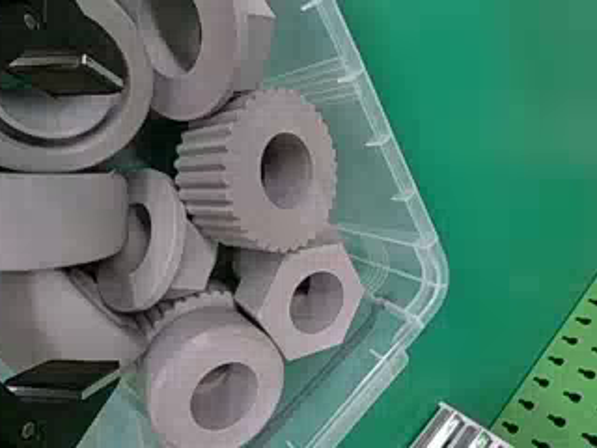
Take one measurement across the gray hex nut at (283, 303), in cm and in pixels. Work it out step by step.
Actual span ≈ 9.8 cm
Edge pixels: (242, 307), (361, 297)
Apparent span = √((361 - 242)² + (307 - 297)²) = 119 px
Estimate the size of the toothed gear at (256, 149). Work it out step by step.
Actual span ≈ 9.3 cm
Edge pixels: (256, 92), (256, 247)
Apparent span = 247 - 92 = 155 px
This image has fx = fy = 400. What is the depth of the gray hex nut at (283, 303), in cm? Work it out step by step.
Distance = focal length × actual span / apparent span = 400 × 9.8 / 119 = 32.9 cm
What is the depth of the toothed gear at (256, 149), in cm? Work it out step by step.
Distance = focal length × actual span / apparent span = 400 × 9.3 / 155 = 24.0 cm
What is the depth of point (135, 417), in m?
0.32
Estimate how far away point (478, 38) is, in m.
0.51
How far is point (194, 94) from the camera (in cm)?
23.0
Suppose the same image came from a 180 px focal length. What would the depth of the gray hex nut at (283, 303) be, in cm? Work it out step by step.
Distance = focal length × actual span / apparent span = 180 × 9.8 / 119 = 14.8 cm
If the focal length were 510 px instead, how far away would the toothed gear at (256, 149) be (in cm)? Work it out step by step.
Distance = focal length × actual span / apparent span = 510 × 9.3 / 155 = 30.6 cm
